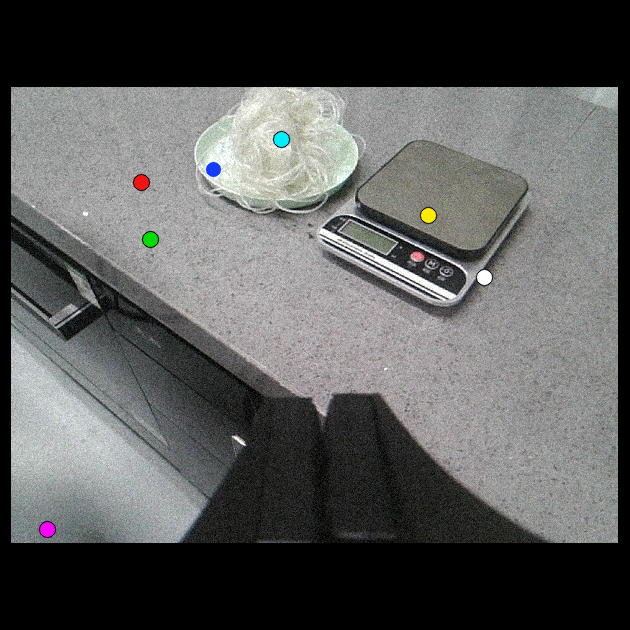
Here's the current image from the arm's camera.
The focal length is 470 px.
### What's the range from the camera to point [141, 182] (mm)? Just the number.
516

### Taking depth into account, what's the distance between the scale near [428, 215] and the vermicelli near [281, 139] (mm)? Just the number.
161

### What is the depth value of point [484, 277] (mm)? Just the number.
442

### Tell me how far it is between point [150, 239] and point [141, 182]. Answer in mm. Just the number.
96

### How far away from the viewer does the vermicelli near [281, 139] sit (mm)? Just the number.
460

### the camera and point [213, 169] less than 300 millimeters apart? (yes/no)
no

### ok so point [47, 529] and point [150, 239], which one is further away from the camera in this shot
point [47, 529]

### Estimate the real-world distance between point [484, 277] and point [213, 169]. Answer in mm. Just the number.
310

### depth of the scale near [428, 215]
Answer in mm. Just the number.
442

